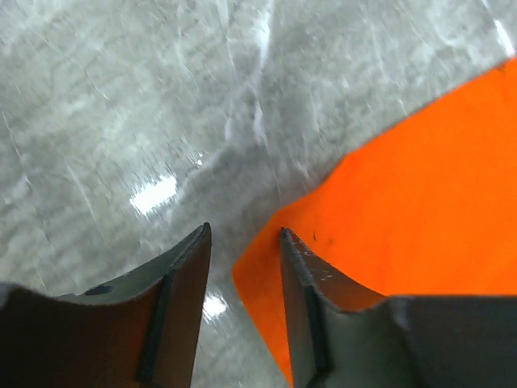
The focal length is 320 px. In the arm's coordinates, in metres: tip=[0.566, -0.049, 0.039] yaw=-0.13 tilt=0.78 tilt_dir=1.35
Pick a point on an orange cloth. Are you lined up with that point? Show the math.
Orange cloth: pixel (414, 216)
Where the gripper would land, going straight down: (242, 225)
Offset right in the image ≈ 0.096 m
Offset up in the image ≈ 0.005 m
Image right, in the arm's axes = (cos(yaw), sin(yaw)) = (cos(-0.13), sin(-0.13)) = (0.992, -0.130)
Image up, in the arm's axes = (-sin(yaw), cos(yaw)) = (0.130, 0.992)
Move = offset right × image right + offset up × image up = 0.096 × (0.992, -0.130) + 0.005 × (0.130, 0.992) = (0.096, -0.008) m
Goal = tip + move = (0.566, -0.049) + (0.096, -0.008) = (0.662, -0.057) m
Length of the move = √(0.096² + (-0.008)²) = 0.096 m
Lined up (within 0.02 m)? 0.096 ≥ 0.02, so no
